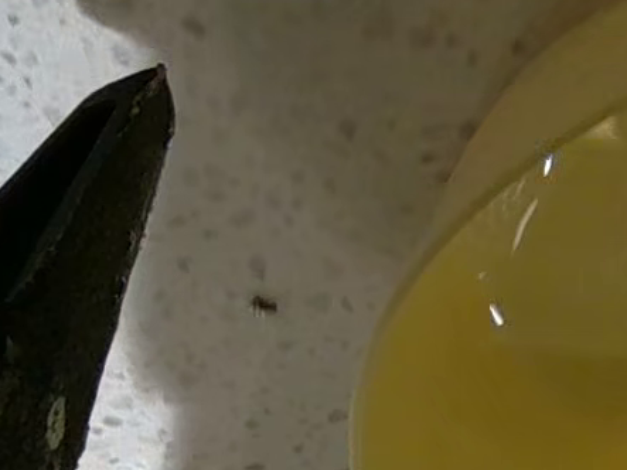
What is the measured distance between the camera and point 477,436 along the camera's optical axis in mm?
151

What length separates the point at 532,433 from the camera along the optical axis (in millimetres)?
157

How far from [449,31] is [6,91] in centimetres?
7.2

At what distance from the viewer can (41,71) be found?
0.151 m

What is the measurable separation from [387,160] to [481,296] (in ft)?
0.095

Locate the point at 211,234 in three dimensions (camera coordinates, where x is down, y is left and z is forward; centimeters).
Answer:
(0.0, 1.7, 16.6)

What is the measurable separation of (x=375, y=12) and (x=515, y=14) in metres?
0.021

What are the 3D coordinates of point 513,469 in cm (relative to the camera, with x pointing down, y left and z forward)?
(3.8, -3.3, 15.2)

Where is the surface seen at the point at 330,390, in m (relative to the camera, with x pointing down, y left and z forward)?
(0.030, -0.004, 0.186)

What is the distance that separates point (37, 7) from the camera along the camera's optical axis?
145 millimetres

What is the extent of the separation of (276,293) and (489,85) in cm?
5.7

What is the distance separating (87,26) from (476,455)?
0.091 m

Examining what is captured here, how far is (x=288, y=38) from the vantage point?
142 millimetres

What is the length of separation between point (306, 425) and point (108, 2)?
9.5 centimetres

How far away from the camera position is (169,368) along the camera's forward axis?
189 mm

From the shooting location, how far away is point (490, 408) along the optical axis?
0.507 feet

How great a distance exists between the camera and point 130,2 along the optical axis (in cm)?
14.2

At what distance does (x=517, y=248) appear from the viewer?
0.154 metres
